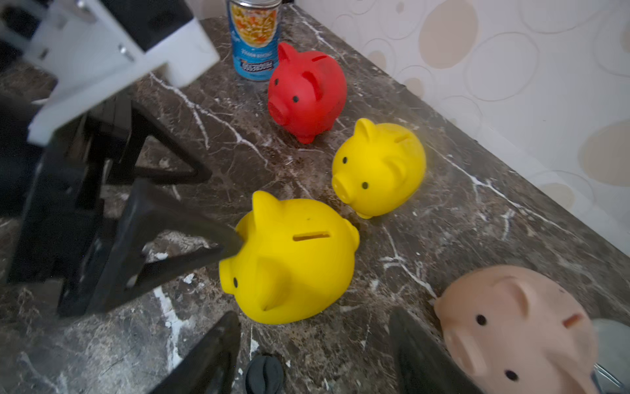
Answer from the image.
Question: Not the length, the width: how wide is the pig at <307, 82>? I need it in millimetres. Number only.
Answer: 107

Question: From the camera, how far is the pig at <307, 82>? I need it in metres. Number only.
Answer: 0.27

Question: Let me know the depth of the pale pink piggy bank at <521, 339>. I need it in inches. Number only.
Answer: 7

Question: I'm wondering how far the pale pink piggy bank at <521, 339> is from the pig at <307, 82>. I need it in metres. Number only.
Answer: 0.31

